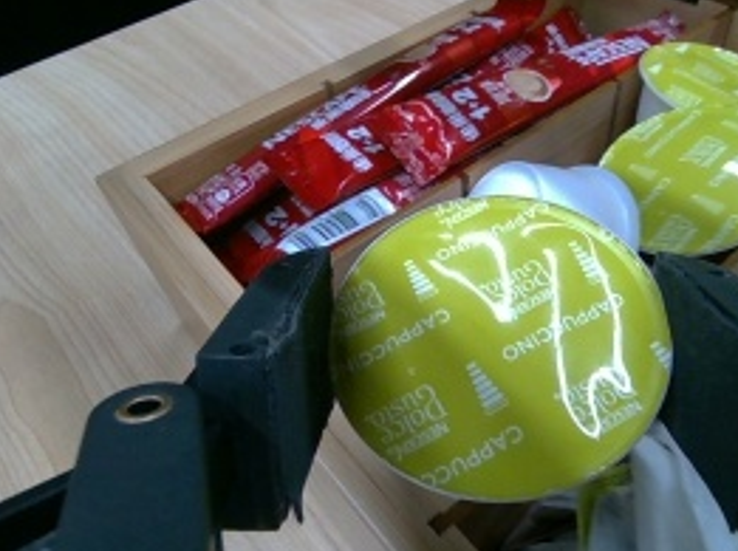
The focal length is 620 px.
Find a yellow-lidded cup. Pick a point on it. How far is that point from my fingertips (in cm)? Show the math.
Where the fingertips would meet: at (488, 312), depth ≈ 11.2 cm
Yellow-lidded cup: at (501, 332), depth ≈ 8.1 cm
Forward = object depth - fingertip depth = 8.1 - 11.2 = -3.1 cm
Right of the fingertips ≈ -0.1 cm
Down from the fingertips ≈ 0.1 cm
Straight-line distance = √(forward² + right² + down²) = √((-3.1)² + (-0.1)² + 0.1²) = 3.1 cm
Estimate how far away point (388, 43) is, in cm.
22.7
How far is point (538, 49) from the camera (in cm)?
23.5
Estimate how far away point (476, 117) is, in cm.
18.1
